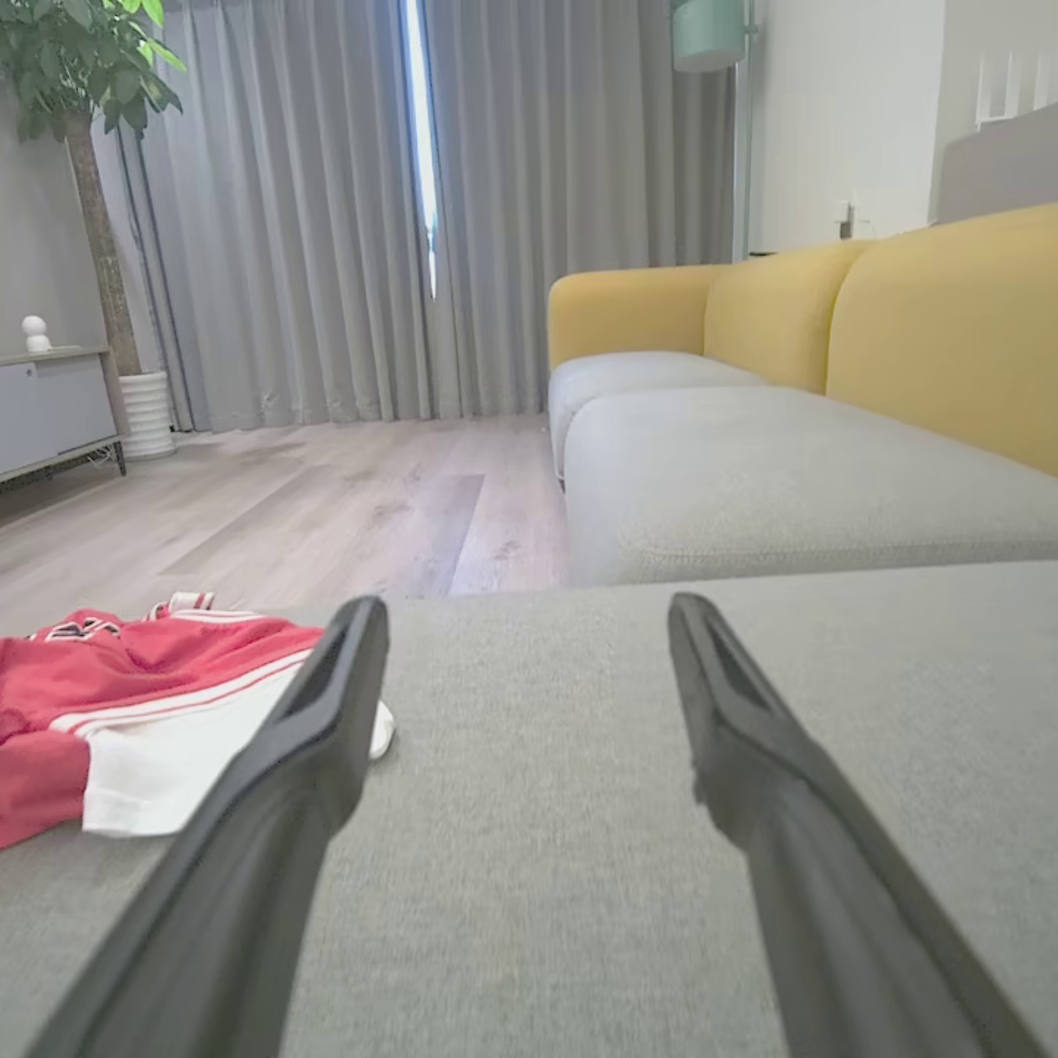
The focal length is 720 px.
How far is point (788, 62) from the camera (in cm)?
262.1
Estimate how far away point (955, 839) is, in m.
0.253
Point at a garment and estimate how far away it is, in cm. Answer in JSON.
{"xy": [83, 722], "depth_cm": 30.0}
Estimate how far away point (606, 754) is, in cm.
31.1
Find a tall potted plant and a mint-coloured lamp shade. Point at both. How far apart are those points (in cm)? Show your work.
Tall potted plant: pixel (75, 53), depth ≈ 250.3 cm
Mint-coloured lamp shade: pixel (722, 38), depth ≈ 276.4 cm
Difference across the image ≈ 240.8 cm
Depth difference = 276.4 − 250.3 = 26.1 cm
Total distance = √(difference across the image² + depth difference²) = √(240.8² + 26.1²) = 242.2 cm
